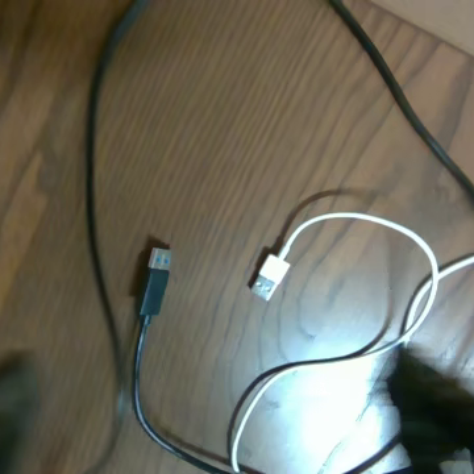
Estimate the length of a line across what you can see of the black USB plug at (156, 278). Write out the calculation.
Physical span ≈ 4.0 cm
Endpoints: (148, 315), (163, 249)
Apparent span = √((163 − 148)² + (315 − 249)²) = 68 px
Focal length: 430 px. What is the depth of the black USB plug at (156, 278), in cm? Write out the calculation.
Distance from the camera = focal length × physical span / apparent span = 430 × 4.0 / 68 = 25.3 cm
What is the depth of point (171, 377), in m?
0.265
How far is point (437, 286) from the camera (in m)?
0.257
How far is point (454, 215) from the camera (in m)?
0.251
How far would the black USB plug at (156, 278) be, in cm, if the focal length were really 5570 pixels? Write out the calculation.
Distance from the camera = focal length × physical span / apparent span = 5570 × 4.0 / 68 = 327.6 cm
